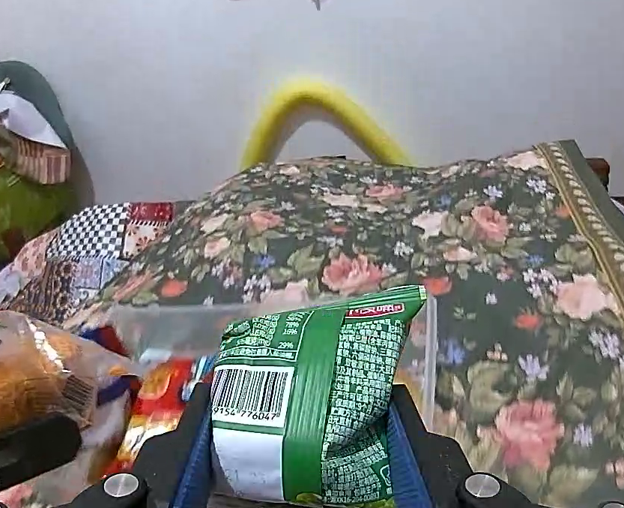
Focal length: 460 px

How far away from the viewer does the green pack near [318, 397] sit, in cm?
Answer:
9.8 cm
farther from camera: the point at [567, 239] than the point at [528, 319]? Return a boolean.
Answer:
true
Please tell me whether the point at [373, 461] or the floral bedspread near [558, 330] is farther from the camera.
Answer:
the floral bedspread near [558, 330]
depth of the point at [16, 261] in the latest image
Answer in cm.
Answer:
104.7 cm
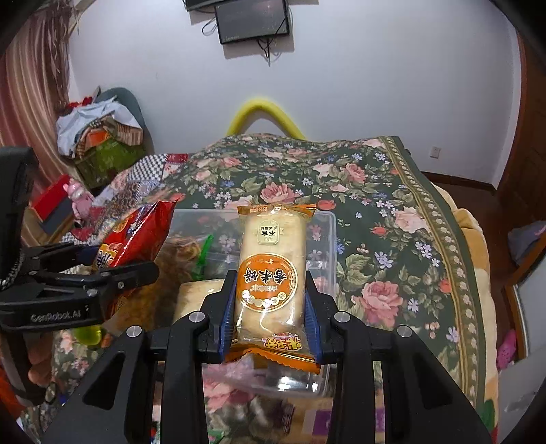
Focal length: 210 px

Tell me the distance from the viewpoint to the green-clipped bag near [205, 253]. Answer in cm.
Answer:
23.4 cm
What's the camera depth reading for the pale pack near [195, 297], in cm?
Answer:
18.5 cm
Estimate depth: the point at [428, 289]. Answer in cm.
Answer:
17.6 cm
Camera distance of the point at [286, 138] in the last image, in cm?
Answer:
64.7 cm
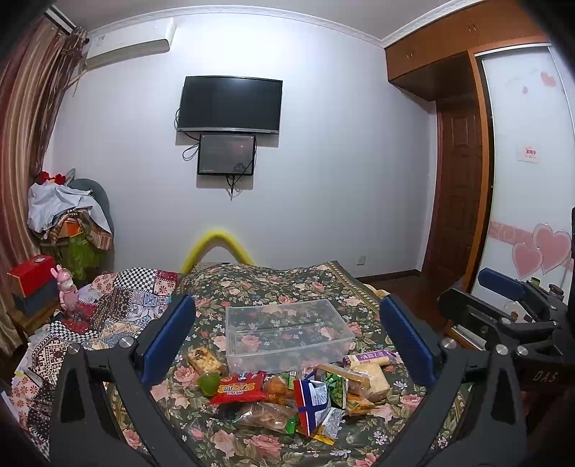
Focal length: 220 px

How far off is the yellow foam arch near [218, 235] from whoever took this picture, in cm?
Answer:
157.3 cm
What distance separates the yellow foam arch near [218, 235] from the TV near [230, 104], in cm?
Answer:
95.4 cm
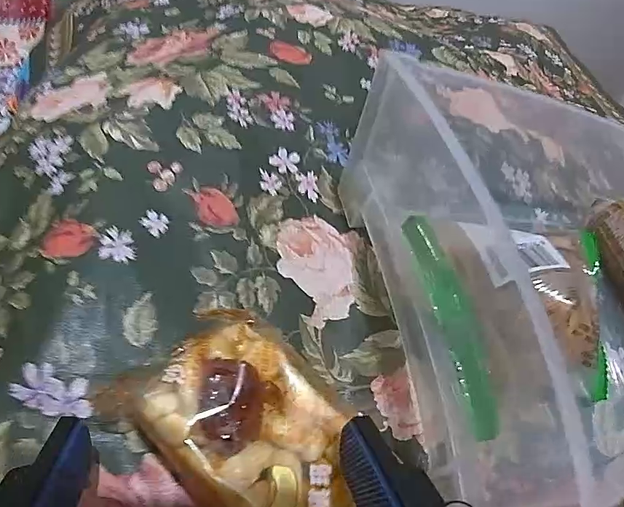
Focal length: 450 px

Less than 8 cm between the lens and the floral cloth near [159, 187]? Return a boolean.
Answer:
false
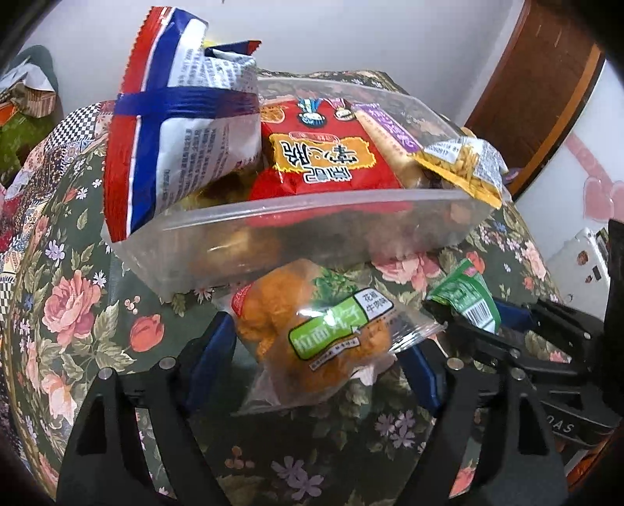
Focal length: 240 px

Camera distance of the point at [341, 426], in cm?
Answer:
9.8 cm
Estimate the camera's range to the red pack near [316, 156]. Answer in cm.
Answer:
12.4 cm
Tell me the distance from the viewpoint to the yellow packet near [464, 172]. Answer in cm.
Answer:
12.0 cm
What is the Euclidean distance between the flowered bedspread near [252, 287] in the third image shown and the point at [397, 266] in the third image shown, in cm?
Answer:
198.1 cm
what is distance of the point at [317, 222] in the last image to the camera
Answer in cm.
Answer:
10.2 cm
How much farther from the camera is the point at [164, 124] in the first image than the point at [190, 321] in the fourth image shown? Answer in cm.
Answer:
135.8 cm
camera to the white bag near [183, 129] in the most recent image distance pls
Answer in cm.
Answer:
6.1 cm
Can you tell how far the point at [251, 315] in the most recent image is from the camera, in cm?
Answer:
9.4 cm
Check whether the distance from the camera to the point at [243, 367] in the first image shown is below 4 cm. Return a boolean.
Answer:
false
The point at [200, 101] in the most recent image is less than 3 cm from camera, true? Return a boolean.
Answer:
false
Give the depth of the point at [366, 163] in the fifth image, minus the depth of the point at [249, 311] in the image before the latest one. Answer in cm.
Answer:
-3.6 cm
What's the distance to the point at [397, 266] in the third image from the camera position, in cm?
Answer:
217.9 cm
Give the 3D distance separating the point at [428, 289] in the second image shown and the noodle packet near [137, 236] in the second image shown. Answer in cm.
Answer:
28.7 cm
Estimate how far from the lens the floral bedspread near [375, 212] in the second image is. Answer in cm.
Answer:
28.5 cm
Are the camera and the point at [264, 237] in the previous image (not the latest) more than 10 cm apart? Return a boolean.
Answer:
true
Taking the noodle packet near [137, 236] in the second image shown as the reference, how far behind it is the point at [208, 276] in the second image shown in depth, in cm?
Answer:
10.8 cm
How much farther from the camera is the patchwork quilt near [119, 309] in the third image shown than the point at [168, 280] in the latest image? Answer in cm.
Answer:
62.7 cm
